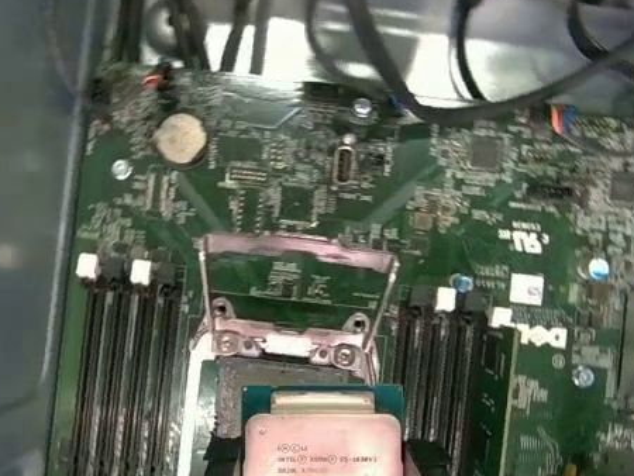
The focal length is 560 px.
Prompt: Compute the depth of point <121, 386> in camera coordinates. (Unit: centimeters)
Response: 22.0 cm

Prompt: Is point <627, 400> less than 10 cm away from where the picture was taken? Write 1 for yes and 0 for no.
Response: 0

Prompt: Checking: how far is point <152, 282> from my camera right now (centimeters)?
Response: 21.4 cm

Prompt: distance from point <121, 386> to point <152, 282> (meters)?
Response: 0.046 m

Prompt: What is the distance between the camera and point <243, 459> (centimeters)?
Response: 14.4 cm

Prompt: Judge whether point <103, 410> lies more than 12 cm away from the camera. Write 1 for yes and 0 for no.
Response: 1

